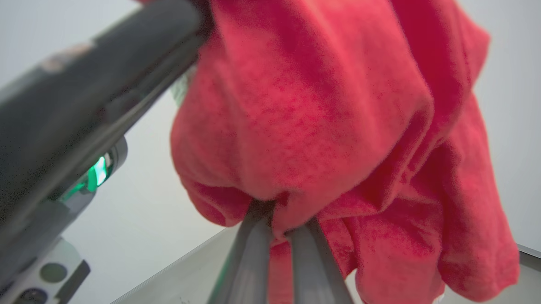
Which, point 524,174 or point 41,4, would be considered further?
point 524,174

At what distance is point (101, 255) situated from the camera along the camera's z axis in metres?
0.564

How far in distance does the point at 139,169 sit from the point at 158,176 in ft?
0.177

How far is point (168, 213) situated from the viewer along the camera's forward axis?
660mm

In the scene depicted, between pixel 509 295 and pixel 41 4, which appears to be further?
pixel 509 295

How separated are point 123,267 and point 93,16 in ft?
2.029

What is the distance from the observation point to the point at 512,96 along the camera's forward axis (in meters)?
0.481

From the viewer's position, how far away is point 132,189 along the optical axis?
0.578m

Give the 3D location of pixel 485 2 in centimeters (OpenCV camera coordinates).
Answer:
(46.1, -32.2, 45.8)

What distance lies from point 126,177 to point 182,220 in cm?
21.9

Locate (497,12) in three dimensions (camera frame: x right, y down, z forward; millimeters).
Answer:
(481, -296, 449)

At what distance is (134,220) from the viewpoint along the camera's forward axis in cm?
60.0

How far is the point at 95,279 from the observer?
56.5 centimetres

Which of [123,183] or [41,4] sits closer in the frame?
[41,4]

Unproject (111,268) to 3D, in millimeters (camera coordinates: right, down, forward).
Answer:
(-423, 310, 589)

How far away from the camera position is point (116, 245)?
584 millimetres

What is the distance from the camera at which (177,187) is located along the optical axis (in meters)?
0.657

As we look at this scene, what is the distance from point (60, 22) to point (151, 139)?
289 mm

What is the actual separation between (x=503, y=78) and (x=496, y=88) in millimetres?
26

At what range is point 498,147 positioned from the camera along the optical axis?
531 millimetres

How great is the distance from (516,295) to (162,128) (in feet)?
3.280
